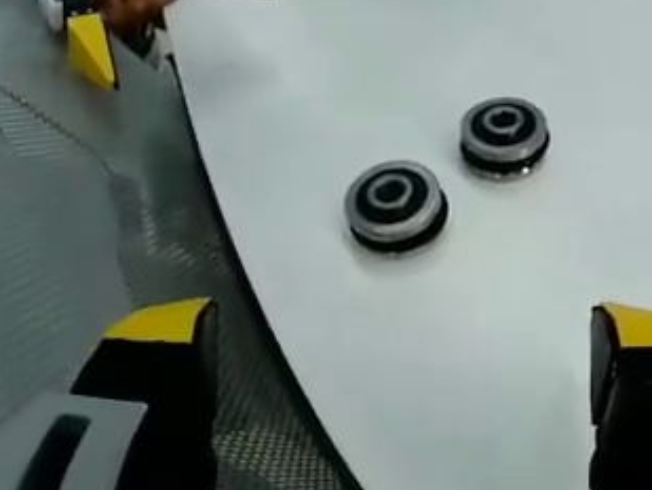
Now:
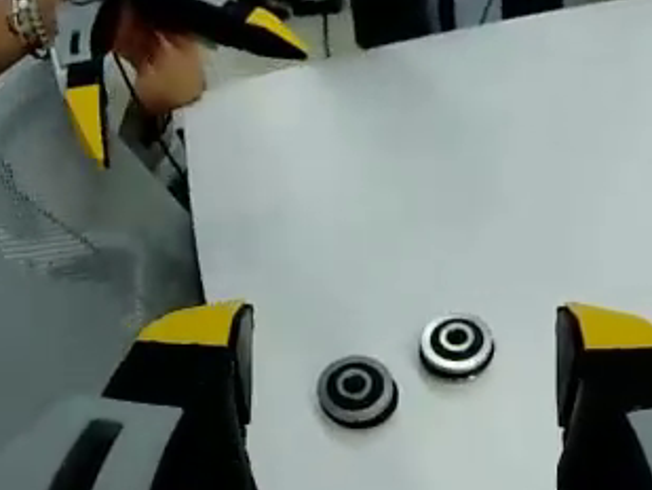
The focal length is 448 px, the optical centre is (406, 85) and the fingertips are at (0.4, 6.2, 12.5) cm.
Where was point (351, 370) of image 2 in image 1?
[385, 177]
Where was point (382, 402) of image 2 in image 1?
[426, 212]
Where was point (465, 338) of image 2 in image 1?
[513, 121]
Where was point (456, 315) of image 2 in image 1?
[500, 101]
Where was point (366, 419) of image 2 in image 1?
[406, 237]
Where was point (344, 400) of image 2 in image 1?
[380, 212]
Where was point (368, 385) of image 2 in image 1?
[407, 191]
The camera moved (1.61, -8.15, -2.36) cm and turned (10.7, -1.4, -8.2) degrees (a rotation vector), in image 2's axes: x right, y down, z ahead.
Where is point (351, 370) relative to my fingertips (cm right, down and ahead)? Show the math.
Match in image 1: (385, 177)
Lens distortion: too large to triangulate
Depth by eye ≈ 21.1 cm
Right of the camera ≈ -3.1 cm
Down from the camera ≈ 15.8 cm
From the fingertips = (right, down, depth) − fingertips = (-3.1, 15.8, 21.1) − (0.4, 6.2, 12.5) = (-3.5, 9.6, 8.6) cm
Between the fingers? no
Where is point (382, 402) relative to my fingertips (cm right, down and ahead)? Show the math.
Match in image 1: (426, 212)
Lens distortion: too large to triangulate
Depth by eye ≈ 19.4 cm
Right of the camera ≈ -1.3 cm
Down from the camera ≈ 16.8 cm
From the fingertips = (right, down, depth) − fingertips = (-1.3, 16.8, 19.4) − (0.4, 6.2, 12.5) = (-1.7, 10.6, 6.9) cm
Between the fingers? no
